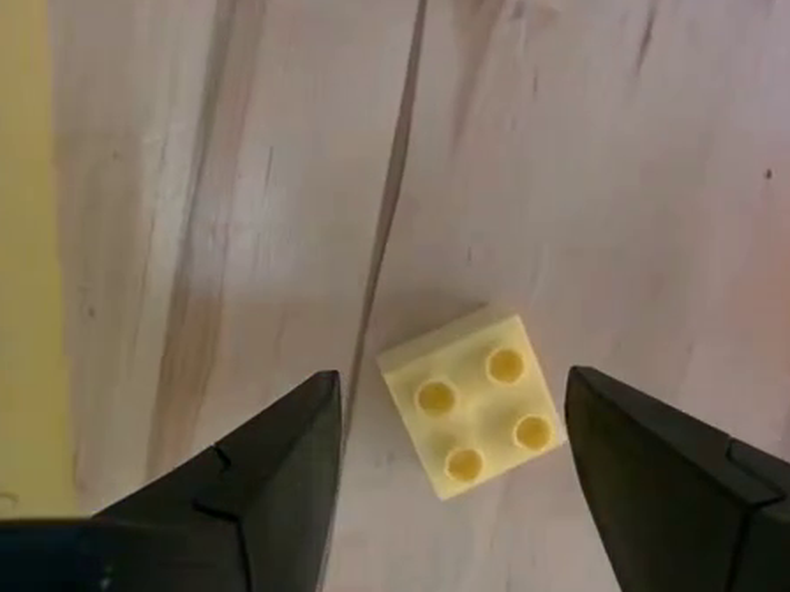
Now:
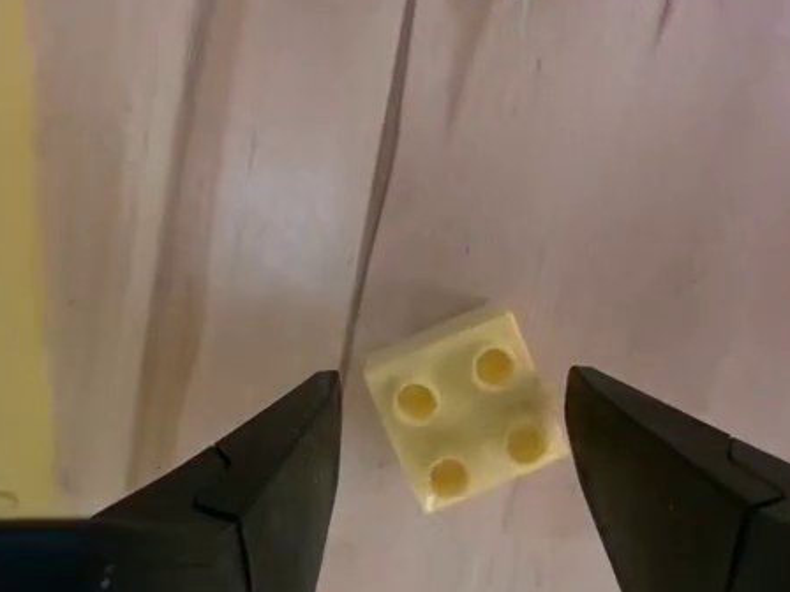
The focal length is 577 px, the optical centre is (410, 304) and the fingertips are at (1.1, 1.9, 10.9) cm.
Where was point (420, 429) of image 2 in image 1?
[438, 422]
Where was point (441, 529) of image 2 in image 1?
[448, 514]
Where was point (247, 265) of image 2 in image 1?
[265, 270]
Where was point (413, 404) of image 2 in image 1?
[431, 400]
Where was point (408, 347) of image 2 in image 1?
[424, 348]
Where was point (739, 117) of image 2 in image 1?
[707, 136]
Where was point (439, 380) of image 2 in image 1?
[457, 377]
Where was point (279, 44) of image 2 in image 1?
[297, 62]
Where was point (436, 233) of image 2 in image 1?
[442, 240]
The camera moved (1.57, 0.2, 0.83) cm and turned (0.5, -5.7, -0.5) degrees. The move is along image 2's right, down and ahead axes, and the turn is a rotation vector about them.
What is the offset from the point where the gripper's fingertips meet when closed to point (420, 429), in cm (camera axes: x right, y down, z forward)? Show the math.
Match in image 1: (438, 422)
Lens distortion: small
With the camera's turn undone = (438, 422) rotated by (-0.5, 5.7, 0.5) degrees = (495, 429)
Disparity in x = 495 - 420 = 75 px
Pixels from centre = 495 - 410 = 85 px
Depth = (focal length · move right - pixels from centre · move ahead) / disparity = (577 · 1.57 - 85 · 0.83) / 75 = (905.89 - 70.55) / 75 = 835.34 / 75 = 11.1 cm
Right of the camera = (x - centre x) · depth / focal length = (420 - 410) · 11.1 / 577 = 0.2 cm
Down from the camera = (y - centre y) · depth / focal length = (429 - 304) · 11.1 / 577 = 2.4 cm
From the fingertips = (right, down, depth) - fingertips = (0.2, 2.4, 11.1) - (1.1, 1.9, 10.9) = (-0.9, 0.5, 0.2) cm
If I closed now, would that point be between the fingertips? yes
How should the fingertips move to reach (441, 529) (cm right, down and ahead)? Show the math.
Match in image 1: (448, 514)
Lens distortion: small
With the camera's turn undone = (448, 514) rotated by (-0.5, 5.7, 0.5) degrees = (505, 523)
Disparity in x = 505 - 441 = 64 px
Pixels from centre = 505 - 410 = 95 px
Depth = (focal length · move right - pixels from centre · move ahead) / disparity = (577 · 1.57 - 95 · 0.83) / 64 = (905.89 - 78.85) / 64 = 827.04 / 64 = 12.9 cm
Right of the camera = (x - centre x) · depth / focal length = (441 - 410) · 12.9 / 577 = 0.7 cm
Down from the camera = (y - centre y) · depth / focal length = (529 - 304) · 12.9 / 577 = 5.0 cm
From the fingertips = (right, down, depth) - fingertips = (0.7, 5.0, 12.9) - (1.1, 1.9, 10.9) = (-0.4, 3.1, 2.0) cm
If I closed now, would that point be between the fingertips? no
